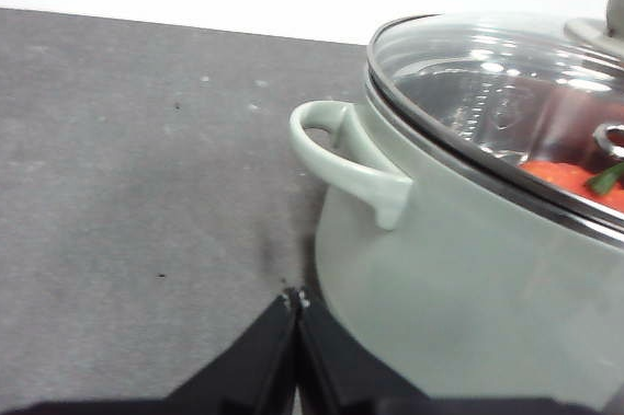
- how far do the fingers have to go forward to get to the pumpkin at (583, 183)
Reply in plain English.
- In the pointing direction, the distance still to close between the jaws and the pumpkin at (583, 183) is 0.148 m.
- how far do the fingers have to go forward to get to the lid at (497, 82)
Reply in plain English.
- In the pointing direction, the distance still to close between the jaws and the lid at (497, 82) is 0.217 m.
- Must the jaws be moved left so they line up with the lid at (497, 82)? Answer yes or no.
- No
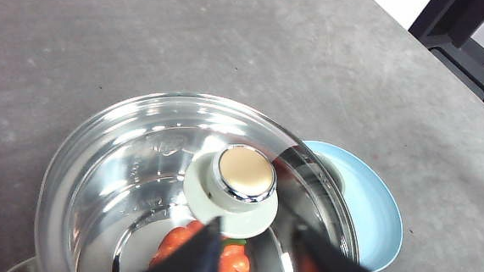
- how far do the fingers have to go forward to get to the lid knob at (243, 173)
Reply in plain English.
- In the pointing direction, the distance still to close between the jaws and the lid knob at (243, 173) is 0.115 m.
